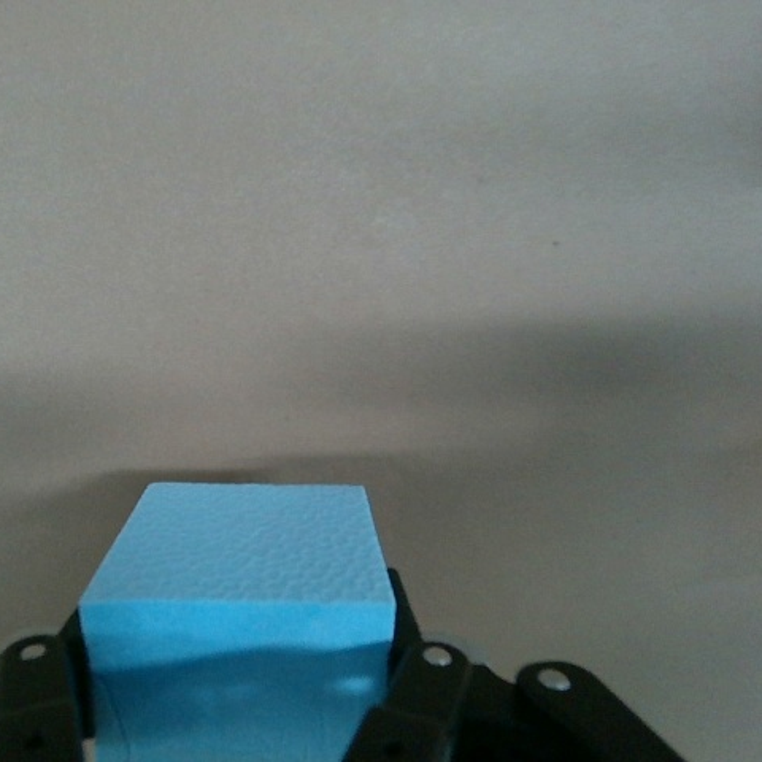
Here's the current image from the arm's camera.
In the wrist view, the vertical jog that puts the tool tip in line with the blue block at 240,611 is 0.9 inches up.
